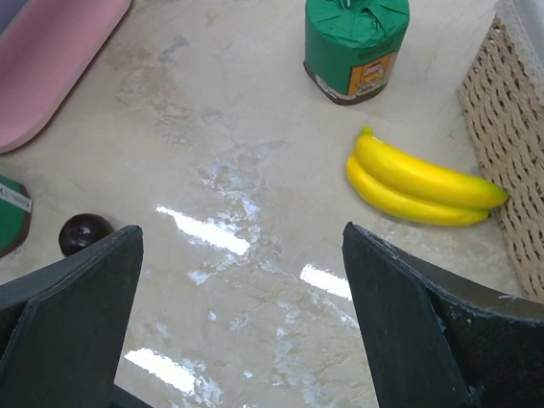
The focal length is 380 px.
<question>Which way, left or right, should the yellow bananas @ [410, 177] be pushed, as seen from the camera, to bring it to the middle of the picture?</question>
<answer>left</answer>
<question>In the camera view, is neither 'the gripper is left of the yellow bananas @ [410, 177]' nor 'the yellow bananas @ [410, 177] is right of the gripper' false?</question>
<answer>yes</answer>
